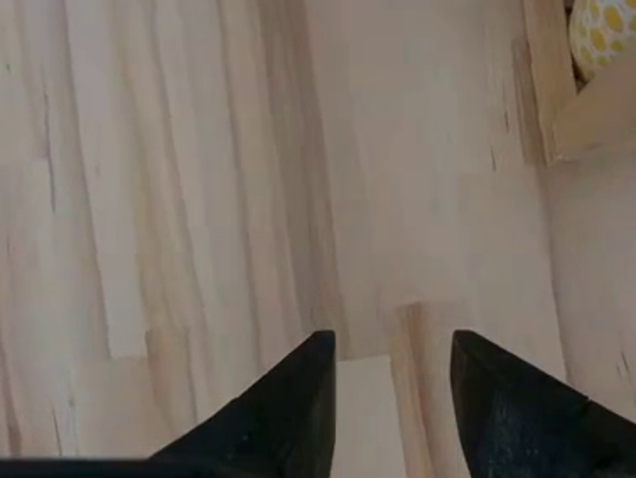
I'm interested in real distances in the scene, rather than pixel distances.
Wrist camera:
The distance of the point at (43, 375) from the point at (574, 274) is about 31.1 centimeters.
From where the picture was taken, the point at (538, 225) is about 29.2 centimeters away.
Straight-line distance, the point at (95, 428) to the point at (183, 353): 6.9 centimeters.
